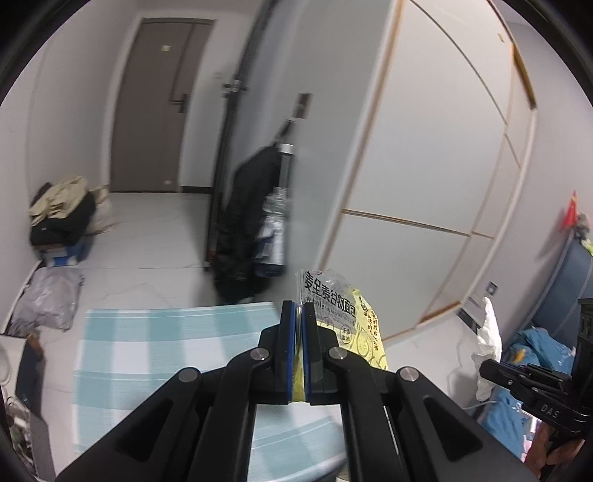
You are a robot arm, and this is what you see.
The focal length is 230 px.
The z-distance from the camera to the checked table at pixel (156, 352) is 320 millimeters.
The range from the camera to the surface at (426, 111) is 364 millimeters.
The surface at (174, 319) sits 397 millimeters from the camera.
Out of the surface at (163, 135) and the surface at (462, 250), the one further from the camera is the surface at (163, 135).
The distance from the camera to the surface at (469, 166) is 530 millimeters.
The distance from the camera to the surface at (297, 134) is 531 millimeters.
